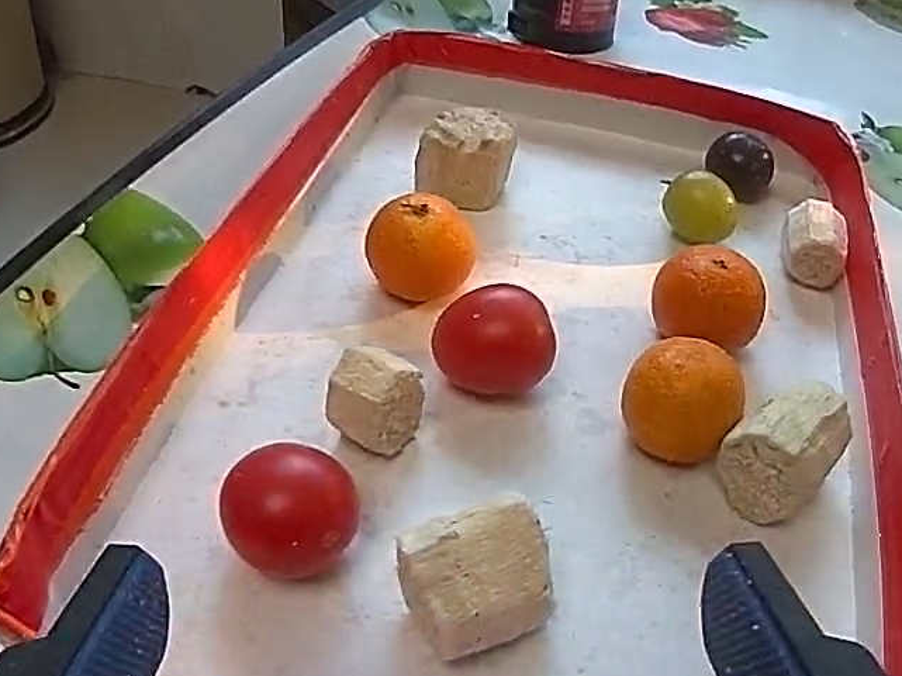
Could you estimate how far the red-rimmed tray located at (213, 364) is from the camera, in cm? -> approximately 25.4 centimetres
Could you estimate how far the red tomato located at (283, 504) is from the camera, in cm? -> approximately 18.8 centimetres
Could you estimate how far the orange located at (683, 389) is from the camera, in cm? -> approximately 21.9 centimetres
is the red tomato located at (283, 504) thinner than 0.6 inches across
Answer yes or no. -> no
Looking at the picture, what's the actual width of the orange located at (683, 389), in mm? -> approximately 31 millimetres
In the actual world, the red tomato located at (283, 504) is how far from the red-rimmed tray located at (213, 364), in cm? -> approximately 7.9 centimetres
